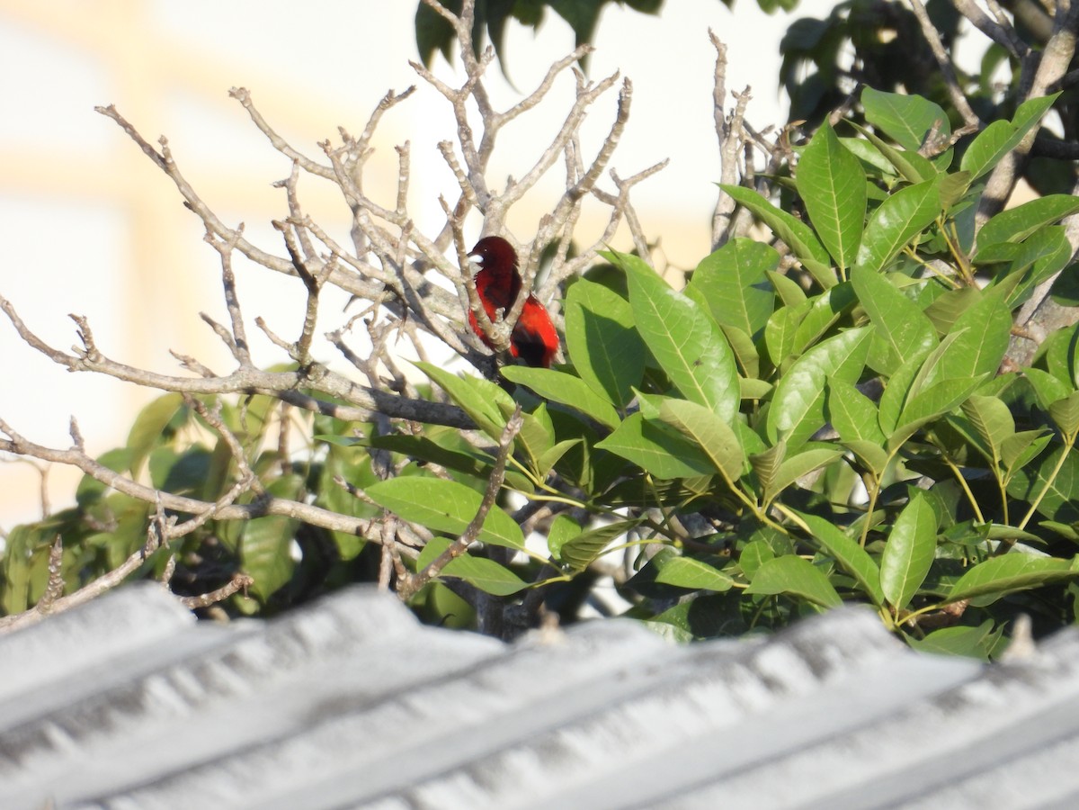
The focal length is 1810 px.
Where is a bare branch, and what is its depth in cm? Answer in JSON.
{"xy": [475, 522], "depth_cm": 168.8}
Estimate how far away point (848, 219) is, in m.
1.808
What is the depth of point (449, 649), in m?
1.162
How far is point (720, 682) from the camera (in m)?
1.124
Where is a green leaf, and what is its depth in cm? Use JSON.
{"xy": [681, 338], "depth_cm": 159.3}
